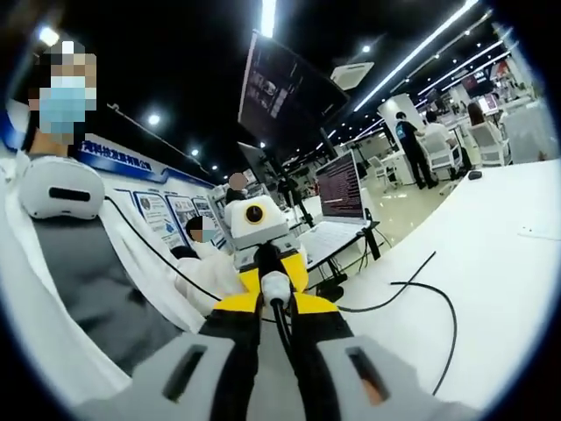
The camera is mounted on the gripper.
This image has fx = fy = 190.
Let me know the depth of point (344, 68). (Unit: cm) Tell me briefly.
The estimated depth of point (344, 68) from the camera is 216.7 cm.
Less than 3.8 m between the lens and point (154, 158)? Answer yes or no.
Yes.
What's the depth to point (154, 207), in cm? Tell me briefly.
Seen from the camera, point (154, 207) lies at a depth of 205.0 cm.
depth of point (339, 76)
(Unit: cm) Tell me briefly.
Point (339, 76) is at a depth of 238.5 cm.
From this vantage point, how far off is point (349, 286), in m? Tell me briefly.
The depth of point (349, 286) is 0.535 m.
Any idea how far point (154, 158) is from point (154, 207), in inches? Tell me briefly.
The distance of point (154, 158) from point (154, 207) is about 49.6 in.
